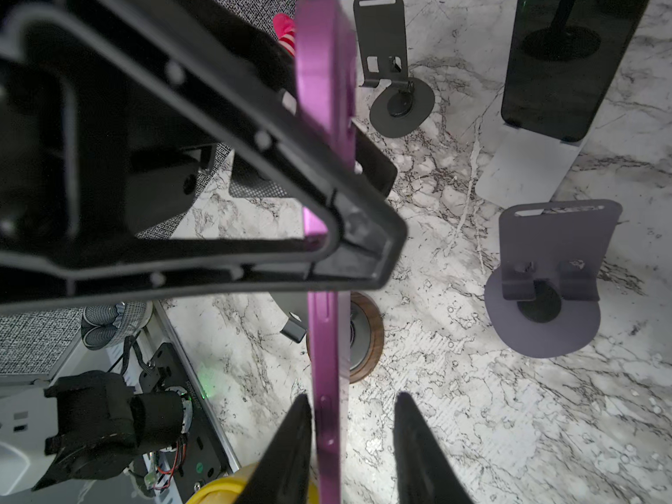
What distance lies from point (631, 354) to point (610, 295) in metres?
0.043

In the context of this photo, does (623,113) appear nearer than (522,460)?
No

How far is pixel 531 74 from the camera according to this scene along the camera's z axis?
0.223m

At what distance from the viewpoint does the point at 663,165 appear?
0.235m

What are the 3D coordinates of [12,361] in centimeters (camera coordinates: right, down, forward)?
(-57.1, 18.1, 55.3)

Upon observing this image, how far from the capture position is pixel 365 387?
0.307 metres

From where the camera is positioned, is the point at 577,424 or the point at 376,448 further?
the point at 376,448

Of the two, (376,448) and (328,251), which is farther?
(376,448)

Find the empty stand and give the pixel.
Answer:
(542, 282)

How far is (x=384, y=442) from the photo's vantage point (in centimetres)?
28.6

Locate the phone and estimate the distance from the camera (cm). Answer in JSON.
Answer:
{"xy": [328, 346], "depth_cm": 7.6}

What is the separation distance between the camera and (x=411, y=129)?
1.187 ft

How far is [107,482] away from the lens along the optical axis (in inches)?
17.52

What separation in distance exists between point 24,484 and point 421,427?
366 millimetres

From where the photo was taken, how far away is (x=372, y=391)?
0.995ft

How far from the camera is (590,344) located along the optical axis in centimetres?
23.0

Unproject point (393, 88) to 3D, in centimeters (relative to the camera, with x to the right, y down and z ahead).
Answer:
(7.8, -20.7, 38.9)

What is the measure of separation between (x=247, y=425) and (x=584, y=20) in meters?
0.464

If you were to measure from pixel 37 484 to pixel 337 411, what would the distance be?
0.360 m
